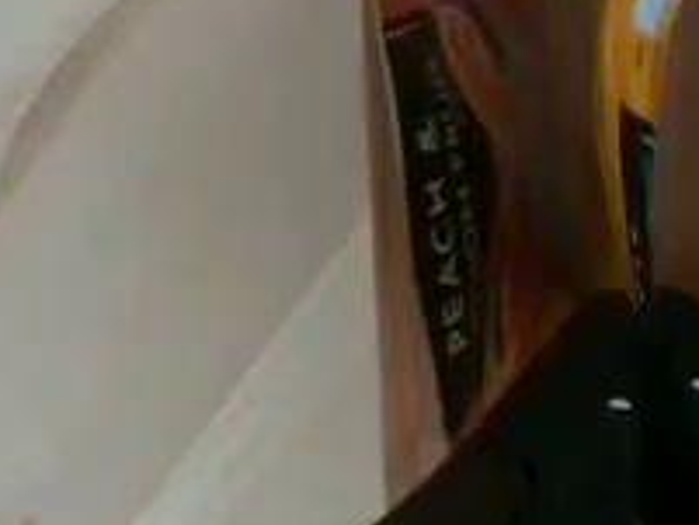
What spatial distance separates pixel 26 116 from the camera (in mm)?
177

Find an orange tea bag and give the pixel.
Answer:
[641,81]

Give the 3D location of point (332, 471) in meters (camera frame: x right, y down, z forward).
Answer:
(-0.002, 0.034, 0.193)

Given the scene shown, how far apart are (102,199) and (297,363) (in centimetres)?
4.0

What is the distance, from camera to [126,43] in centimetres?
17.4

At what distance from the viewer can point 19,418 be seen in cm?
19.1

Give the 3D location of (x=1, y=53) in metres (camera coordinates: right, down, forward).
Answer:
(-0.051, -0.032, 0.174)

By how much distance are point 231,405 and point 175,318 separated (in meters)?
0.017

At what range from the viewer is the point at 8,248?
0.183 metres

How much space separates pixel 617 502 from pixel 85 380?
0.445 ft

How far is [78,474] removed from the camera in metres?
0.194

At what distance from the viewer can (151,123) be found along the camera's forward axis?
0.177 meters

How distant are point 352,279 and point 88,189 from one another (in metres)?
0.043

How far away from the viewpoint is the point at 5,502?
195mm

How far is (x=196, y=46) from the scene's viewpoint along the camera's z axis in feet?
0.570
